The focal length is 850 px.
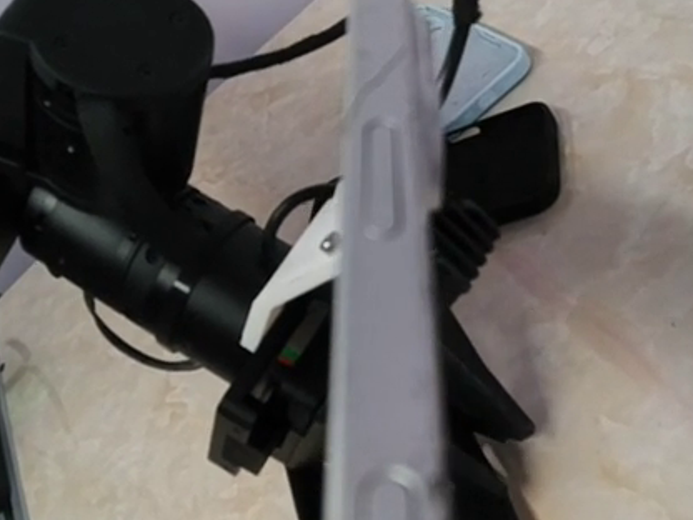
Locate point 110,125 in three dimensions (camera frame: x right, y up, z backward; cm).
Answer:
(-6.9, 3.9, -24.4)

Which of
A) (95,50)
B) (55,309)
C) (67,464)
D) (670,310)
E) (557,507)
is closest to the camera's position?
(95,50)

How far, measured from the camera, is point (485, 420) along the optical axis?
31.4 cm

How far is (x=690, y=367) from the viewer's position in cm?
30.2

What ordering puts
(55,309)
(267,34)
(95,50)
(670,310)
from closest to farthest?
1. (95,50)
2. (670,310)
3. (55,309)
4. (267,34)

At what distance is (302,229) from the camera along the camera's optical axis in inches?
20.22

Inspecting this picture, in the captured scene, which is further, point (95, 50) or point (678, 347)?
point (678, 347)

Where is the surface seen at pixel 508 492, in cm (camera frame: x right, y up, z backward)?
(6.0, -8.6, -30.4)

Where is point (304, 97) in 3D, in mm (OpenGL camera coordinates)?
(-32, 121, -630)

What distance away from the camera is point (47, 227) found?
1.005ft

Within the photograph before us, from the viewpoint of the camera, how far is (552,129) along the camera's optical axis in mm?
426

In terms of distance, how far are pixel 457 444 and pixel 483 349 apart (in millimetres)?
65

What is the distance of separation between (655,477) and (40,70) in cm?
24.2

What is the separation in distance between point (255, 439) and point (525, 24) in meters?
0.35

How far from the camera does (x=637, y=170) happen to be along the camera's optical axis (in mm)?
383

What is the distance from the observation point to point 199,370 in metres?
0.48

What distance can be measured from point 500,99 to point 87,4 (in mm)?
283

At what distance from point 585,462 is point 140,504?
0.792 feet

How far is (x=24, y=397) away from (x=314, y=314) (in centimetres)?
38.0

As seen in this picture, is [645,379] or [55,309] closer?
[645,379]

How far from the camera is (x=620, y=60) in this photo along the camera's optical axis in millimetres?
443

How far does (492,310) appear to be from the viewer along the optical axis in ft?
1.25

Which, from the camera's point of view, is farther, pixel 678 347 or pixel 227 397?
pixel 678 347
